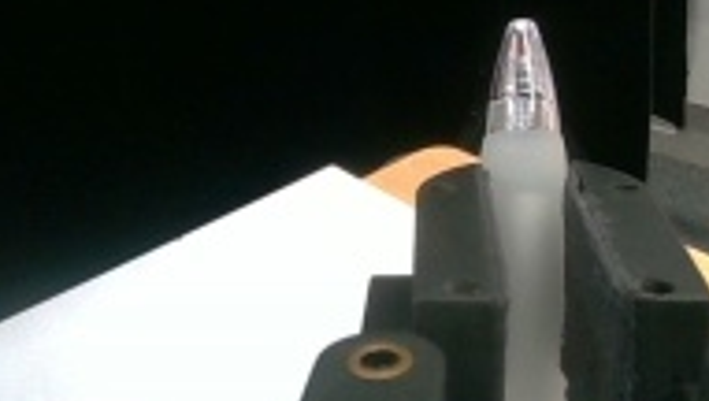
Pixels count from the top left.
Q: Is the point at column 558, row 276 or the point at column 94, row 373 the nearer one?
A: The point at column 558, row 276.
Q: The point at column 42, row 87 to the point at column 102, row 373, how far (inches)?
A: 21.7 inches.
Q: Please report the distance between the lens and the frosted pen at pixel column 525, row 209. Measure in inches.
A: 3.7 inches.
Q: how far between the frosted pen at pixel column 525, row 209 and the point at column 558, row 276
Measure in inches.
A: 0.3 inches.
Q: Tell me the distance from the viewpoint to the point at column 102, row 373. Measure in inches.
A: 17.4 inches.
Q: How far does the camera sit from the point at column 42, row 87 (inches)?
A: 35.8 inches.
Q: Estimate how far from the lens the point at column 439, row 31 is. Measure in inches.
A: 49.4 inches.
